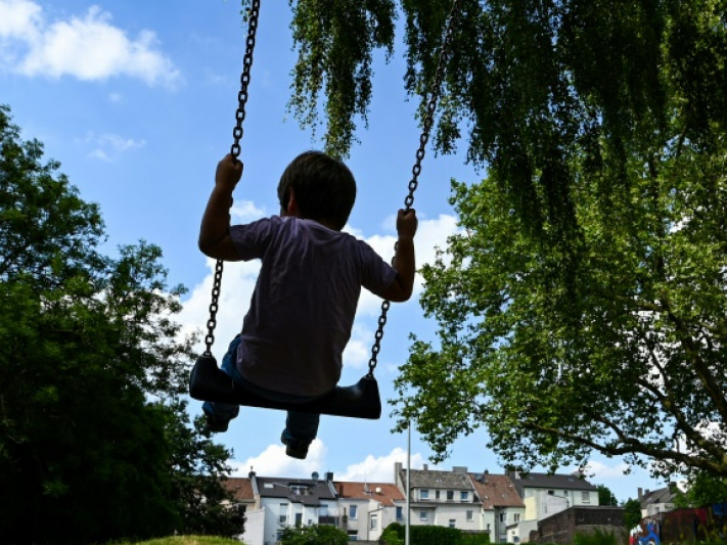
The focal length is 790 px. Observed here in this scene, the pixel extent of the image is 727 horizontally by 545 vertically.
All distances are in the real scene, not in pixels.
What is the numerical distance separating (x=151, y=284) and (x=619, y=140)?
68.8 feet

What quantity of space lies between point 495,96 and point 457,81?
0.41 m

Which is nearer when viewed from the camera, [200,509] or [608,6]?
[608,6]

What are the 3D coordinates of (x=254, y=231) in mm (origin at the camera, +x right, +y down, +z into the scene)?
(-393, -147, 2851)

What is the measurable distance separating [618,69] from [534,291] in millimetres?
10516

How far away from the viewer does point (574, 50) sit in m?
7.38

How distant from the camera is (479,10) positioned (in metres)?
7.52

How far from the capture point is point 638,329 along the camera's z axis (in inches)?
690

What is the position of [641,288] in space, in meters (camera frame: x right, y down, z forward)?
(6.33, 0.37, 17.71)

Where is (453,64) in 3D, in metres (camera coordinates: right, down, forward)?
(0.86, -1.99, 7.54)

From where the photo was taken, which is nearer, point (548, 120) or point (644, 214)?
point (548, 120)

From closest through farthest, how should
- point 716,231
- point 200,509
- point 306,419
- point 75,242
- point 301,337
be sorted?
point 301,337 → point 306,419 → point 716,231 → point 75,242 → point 200,509

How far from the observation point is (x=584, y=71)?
24.5ft

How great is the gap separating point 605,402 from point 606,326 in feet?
7.02

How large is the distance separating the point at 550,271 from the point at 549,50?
317cm

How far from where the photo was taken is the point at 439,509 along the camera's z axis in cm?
7958

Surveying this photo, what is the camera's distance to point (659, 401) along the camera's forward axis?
1852 centimetres

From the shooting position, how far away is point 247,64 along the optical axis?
3.67 meters

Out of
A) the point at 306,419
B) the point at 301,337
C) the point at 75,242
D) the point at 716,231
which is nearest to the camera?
the point at 301,337

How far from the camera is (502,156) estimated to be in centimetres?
754

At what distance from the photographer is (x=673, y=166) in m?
17.5

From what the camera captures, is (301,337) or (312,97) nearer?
(301,337)

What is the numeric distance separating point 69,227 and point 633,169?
699 inches
